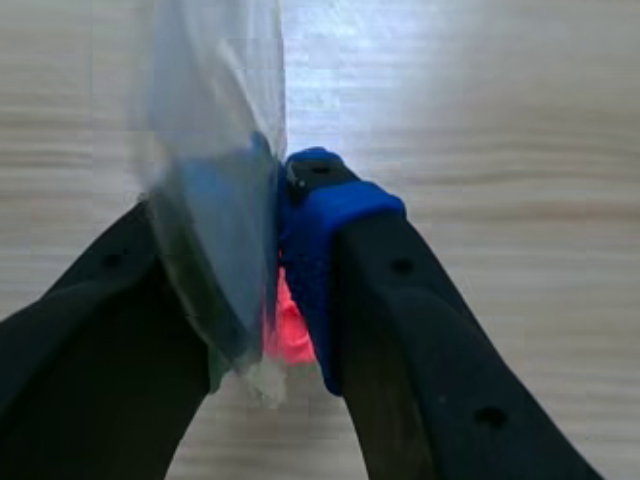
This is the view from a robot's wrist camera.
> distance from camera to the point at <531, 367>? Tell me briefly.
Maybe 0.236 m.
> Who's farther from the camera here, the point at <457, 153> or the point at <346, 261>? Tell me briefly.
The point at <457, 153> is the more distant one.
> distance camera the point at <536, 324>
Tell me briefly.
Somewhere near 0.239 m.
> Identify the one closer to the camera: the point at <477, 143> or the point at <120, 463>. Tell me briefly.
The point at <120, 463> sits closer.
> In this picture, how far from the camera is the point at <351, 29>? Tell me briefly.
About 0.255 m.
